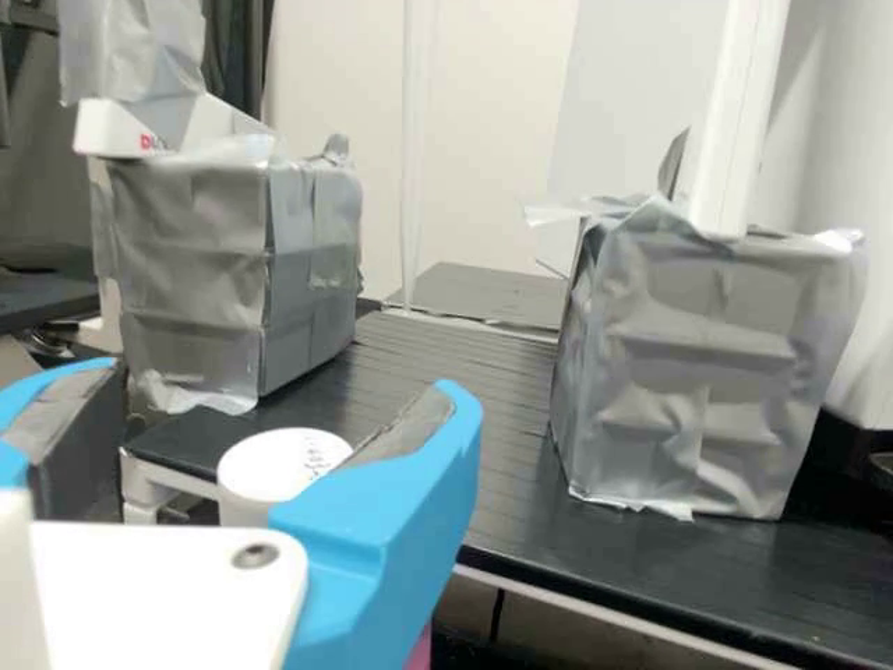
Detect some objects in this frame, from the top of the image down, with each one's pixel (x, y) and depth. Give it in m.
1. gray tape-wrapped box: [233, 261], 0.289 m
2. gray tape-wrapped box: [694, 373], 0.237 m

